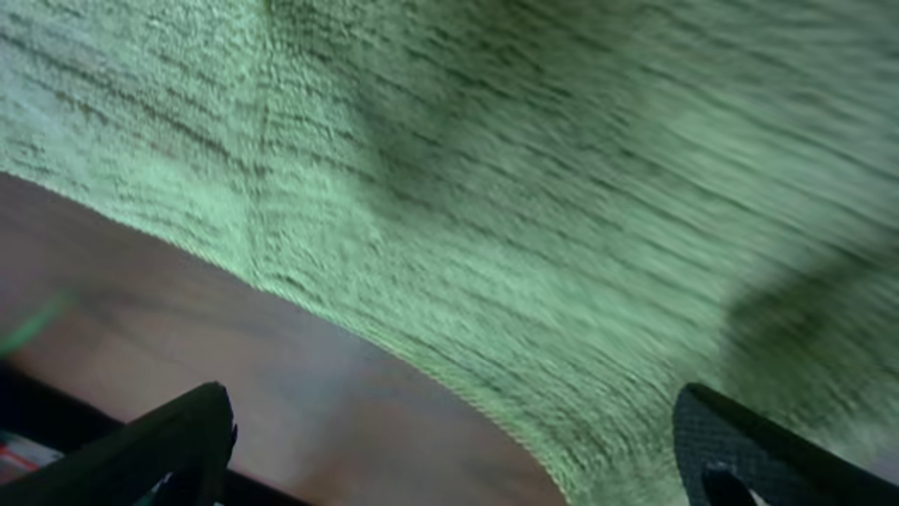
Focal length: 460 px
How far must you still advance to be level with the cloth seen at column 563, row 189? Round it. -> roughly 2 centimeters
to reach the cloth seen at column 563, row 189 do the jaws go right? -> yes
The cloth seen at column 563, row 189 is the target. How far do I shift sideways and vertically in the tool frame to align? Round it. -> 2 centimeters right; 4 centimeters up
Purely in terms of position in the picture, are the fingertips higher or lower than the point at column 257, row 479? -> higher
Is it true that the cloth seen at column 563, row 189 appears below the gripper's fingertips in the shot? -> no
